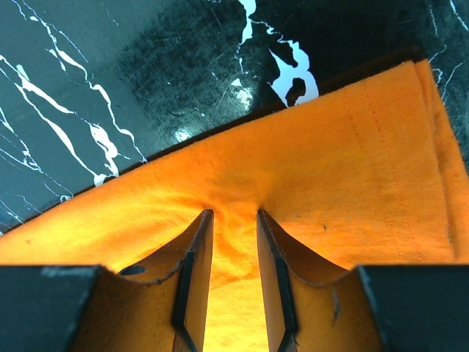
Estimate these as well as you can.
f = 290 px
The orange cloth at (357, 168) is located 2.5 inches from the end effector's fingertips.
